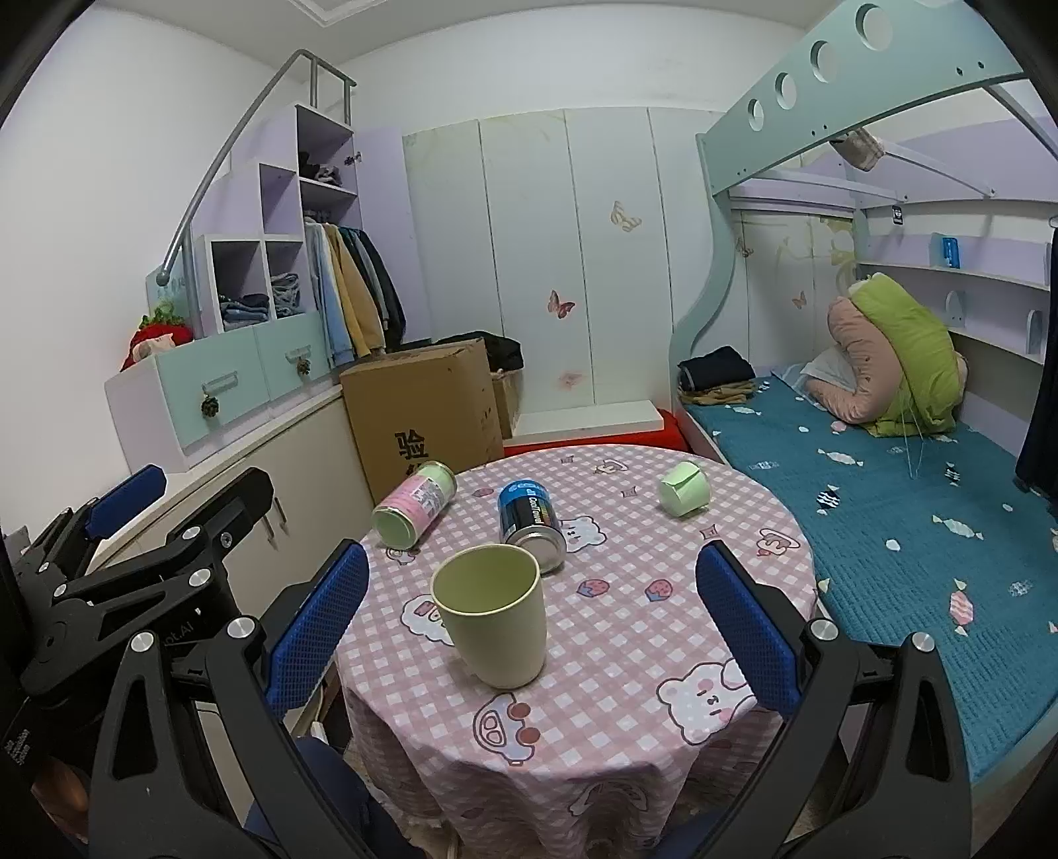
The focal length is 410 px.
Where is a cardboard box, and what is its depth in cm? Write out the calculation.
Location: (508, 380)
Endpoints: (507, 371), (507, 439)
Apparent size = 439 - 371 = 68 px
Real size ≈ 30.3 cm
Depth = focal length × real size / apparent size = 410 × 30.3 / 68 = 182.7 cm
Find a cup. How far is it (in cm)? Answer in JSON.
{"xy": [487, 592], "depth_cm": 31.3}
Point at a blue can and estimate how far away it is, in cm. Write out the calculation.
Location: (530, 523)
Endpoints: (501, 539), (556, 516)
Apparent size = √((556 - 501)² + (539 - 516)²) = 60 px
Real size ≈ 6.2 cm
Depth = focal length × real size / apparent size = 410 × 6.2 / 60 = 42.4 cm
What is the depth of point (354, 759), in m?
0.73
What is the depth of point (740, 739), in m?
0.23
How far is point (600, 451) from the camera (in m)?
0.70
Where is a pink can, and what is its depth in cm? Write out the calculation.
Location: (416, 502)
Endpoints: (395, 489), (433, 520)
Apparent size = √((433 - 395)² + (520 - 489)²) = 49 px
Real size ≈ 6.4 cm
Depth = focal length × real size / apparent size = 410 × 6.4 / 49 = 53.6 cm
